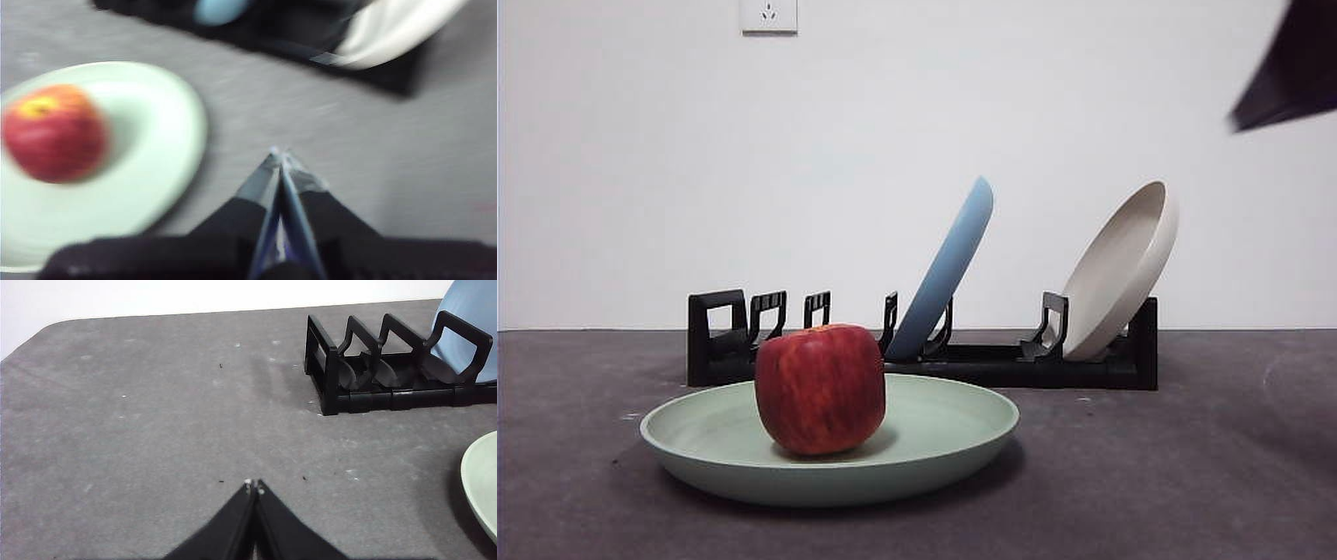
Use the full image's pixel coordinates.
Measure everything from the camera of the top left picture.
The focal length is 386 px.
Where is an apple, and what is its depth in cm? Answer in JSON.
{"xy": [53, 132], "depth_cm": 26.8}
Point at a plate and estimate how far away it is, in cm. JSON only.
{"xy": [150, 139], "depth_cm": 34.3}
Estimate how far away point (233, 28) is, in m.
0.42
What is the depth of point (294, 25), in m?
0.45
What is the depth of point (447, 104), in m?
0.37
